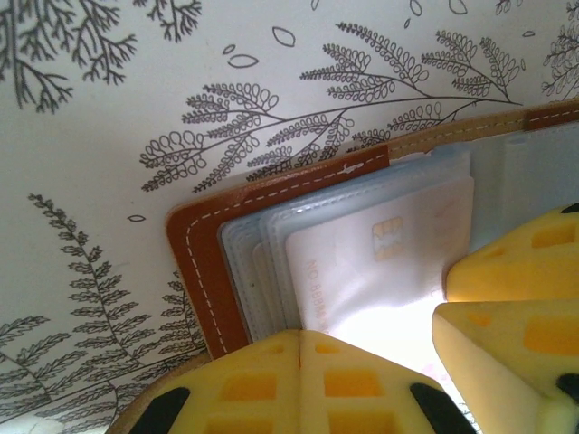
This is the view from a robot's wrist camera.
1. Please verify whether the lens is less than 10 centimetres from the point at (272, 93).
yes
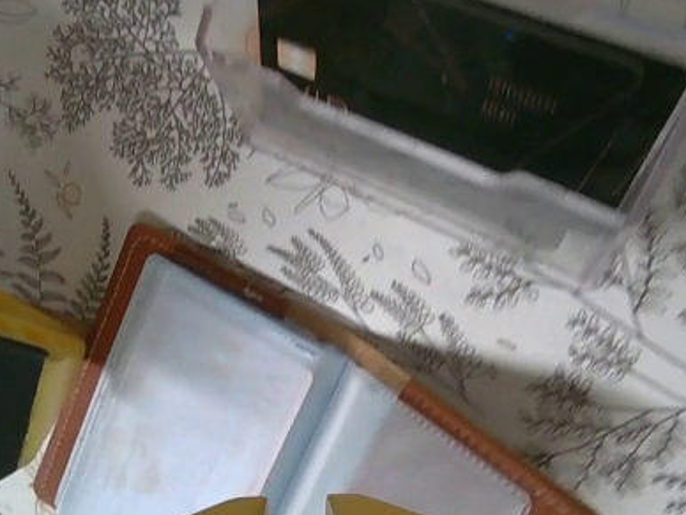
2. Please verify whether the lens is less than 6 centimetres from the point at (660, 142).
no
